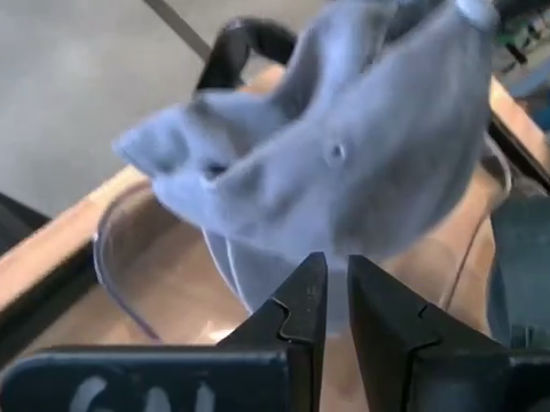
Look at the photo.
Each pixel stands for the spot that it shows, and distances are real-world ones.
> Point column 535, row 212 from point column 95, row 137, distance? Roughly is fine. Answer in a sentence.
The Euclidean distance from point column 535, row 212 to point column 95, row 137 measures 122 centimetres.
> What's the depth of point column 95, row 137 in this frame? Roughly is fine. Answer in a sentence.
The scene depth at point column 95, row 137 is 119 centimetres.
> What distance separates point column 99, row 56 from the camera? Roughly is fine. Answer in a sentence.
From the look of it, point column 99, row 56 is 129 centimetres from the camera.
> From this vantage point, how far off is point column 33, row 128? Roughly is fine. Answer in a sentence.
The distance between the lens and point column 33, row 128 is 113 centimetres.
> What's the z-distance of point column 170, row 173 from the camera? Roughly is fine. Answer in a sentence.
The range from the camera to point column 170, row 173 is 14 centimetres.
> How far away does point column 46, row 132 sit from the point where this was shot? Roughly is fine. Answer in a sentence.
In camera coordinates, point column 46, row 132 has a depth of 114 centimetres.
